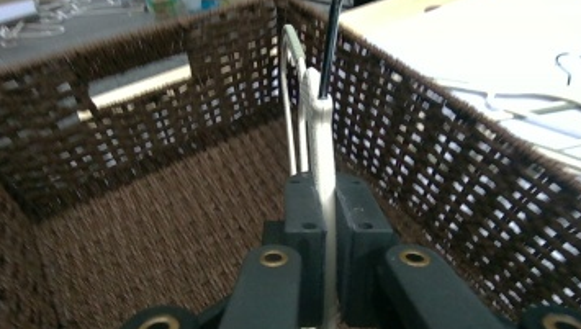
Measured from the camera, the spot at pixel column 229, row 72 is 32.1 cm away.
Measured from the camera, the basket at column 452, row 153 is 22.6 cm away.
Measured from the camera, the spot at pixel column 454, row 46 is 46.7 cm away.
